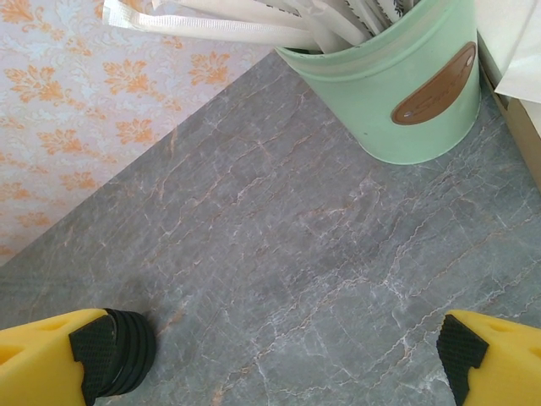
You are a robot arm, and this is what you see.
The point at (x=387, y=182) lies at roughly 286 mm from the camera.
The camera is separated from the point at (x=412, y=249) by 263 mm.
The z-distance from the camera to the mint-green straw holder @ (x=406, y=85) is 178 mm.
